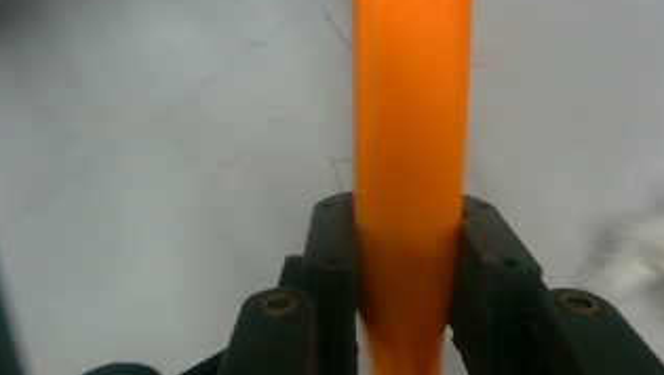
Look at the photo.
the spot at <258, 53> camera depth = 19.8 cm
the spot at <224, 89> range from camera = 19.9 cm
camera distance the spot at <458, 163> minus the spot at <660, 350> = -4.0 cm
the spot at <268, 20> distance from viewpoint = 20.1 cm
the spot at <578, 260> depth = 13.9 cm
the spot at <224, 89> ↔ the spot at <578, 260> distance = 15.2 cm
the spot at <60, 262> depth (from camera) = 20.5 cm
